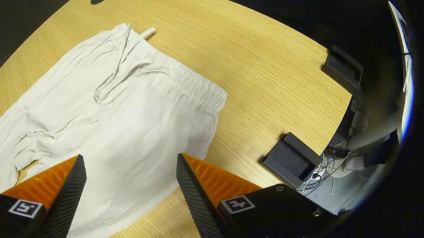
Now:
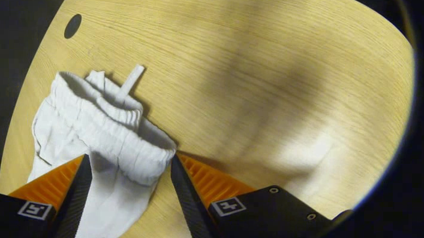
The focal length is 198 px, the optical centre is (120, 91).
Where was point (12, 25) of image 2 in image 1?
out of view
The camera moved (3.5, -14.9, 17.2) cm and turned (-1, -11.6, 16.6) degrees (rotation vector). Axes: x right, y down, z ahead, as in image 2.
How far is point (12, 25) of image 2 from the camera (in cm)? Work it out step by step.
In image 1: out of view, so can't triangulate
Depth ≈ 32.9 cm
